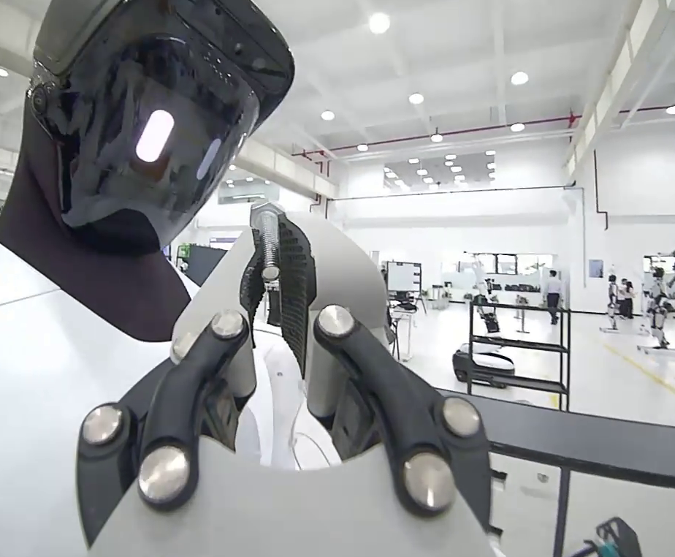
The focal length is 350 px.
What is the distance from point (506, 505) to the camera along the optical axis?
91.8 cm

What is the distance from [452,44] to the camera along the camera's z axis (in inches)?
172.31

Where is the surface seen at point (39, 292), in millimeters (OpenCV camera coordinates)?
(-191, 10, 208)

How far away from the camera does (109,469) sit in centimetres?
6.3

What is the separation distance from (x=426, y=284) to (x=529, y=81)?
12.468ft

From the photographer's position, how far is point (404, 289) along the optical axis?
21.051ft

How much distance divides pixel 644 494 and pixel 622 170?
7.42 metres

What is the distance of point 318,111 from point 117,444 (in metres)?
6.47

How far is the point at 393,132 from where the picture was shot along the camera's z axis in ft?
22.30

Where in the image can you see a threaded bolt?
(265, 237)

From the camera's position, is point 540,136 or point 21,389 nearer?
point 21,389

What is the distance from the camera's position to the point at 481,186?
7.21 metres

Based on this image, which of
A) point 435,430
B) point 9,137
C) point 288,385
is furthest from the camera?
point 9,137

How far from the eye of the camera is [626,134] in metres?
6.28

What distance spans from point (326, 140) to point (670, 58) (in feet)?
17.50

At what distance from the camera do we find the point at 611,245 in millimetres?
6368

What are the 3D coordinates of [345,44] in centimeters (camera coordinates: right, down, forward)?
(9.1, -300.5, 423.8)

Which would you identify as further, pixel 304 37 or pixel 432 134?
pixel 432 134
